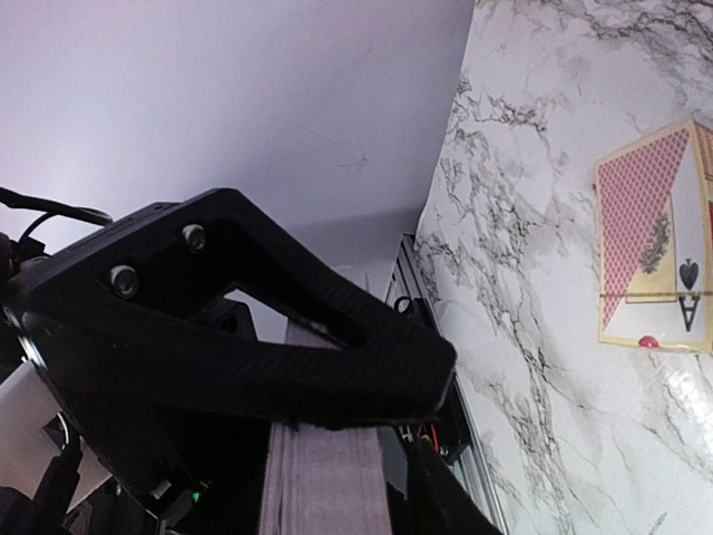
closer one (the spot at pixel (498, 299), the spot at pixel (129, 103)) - The spot at pixel (498, 299).
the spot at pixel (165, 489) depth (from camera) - 3 inches.
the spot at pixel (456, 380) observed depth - 14 inches.
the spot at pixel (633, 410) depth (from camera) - 6 inches.
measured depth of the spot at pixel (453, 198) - 15 inches.
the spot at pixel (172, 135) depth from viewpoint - 17 inches.
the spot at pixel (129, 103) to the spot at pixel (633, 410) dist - 22 inches.
